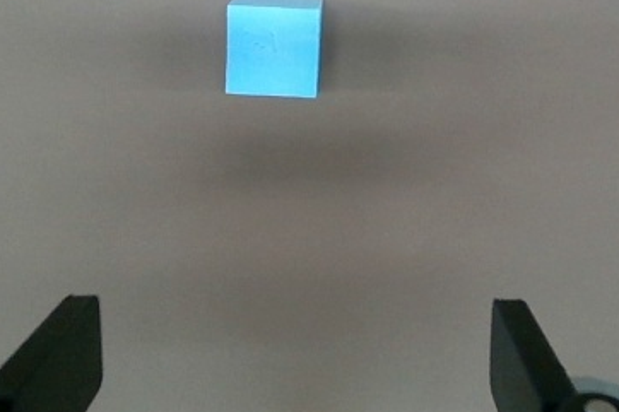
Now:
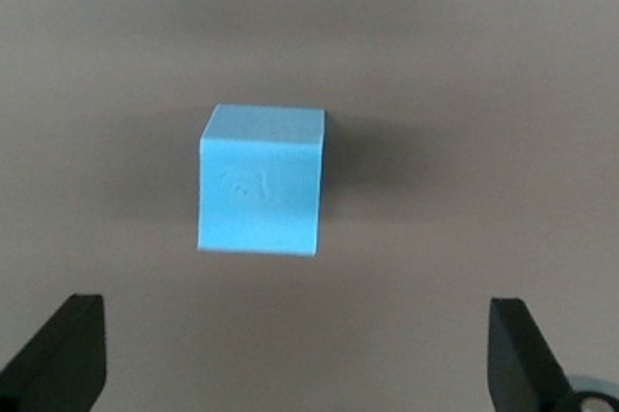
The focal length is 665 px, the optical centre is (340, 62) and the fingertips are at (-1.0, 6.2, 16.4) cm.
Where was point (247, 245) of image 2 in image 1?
[263, 90]
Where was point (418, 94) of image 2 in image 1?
out of view
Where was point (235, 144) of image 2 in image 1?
[253, 8]
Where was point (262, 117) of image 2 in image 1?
out of view
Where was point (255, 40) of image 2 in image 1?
out of view
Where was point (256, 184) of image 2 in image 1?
[270, 40]
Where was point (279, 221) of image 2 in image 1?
[288, 71]
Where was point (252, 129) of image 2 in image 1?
[266, 2]
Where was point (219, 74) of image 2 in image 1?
out of view
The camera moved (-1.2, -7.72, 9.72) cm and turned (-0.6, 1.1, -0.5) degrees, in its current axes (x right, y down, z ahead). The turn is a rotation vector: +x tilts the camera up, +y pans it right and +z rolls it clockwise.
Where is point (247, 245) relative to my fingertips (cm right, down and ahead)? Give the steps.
In image 1: (263, 90)
Lens distortion: small
Corrected for the turn = (263, 90) rotated by (0.6, -1.1, 0.5) degrees = (250, 82)
Shift in y = 82 − 245 = -163 px
Pixels from centre = 82 − 62 = 20 px
Depth = (focal length × move down − pixels from centre × move ahead) ÷ shift = (665 × (-7.72) − 20 × 9.72) ÷ (-163) = (-5133.8 − 194.4) ÷ (-163) = -5328.2 ÷ (-163) = 32.7 cm
Right of the camera = (x − centre x) × depth ÷ focal length = (247 − 340) × 32.7 ÷ 665 = -4.6 cm
Down from the camera = (y − centre y) × depth ÷ focal length = (245 − 62) × 32.7 ÷ 665 = 9.0 cm
Offset = (right, down, depth) − fingertips = (-4.6, 9.0, 32.7) − (-1.0, 6.2, 16.4) = (-3.6, 2.8, 16.3) cm
Between the fingers? no
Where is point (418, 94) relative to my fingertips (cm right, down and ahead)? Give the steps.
In image 1: out of view, so can't triangulate
Estimated depth ≈ 37.7 cm
Right of the camera = (x − centre x) × depth ÷ focal length = (418 − 340) × 37.7 ÷ 665 = 4.4 cm
Down from the camera = (y − centre y) × depth ÷ focal length = (94 − 62) × 37.7 ÷ 665 = 1.8 cm
Offset = (right, down, depth) − fingertips = (4.4, 1.8, 37.7) − (-1.0, 6.2, 16.4) = (5.4, -4.4, 21.3) cm
Between the fingers? no
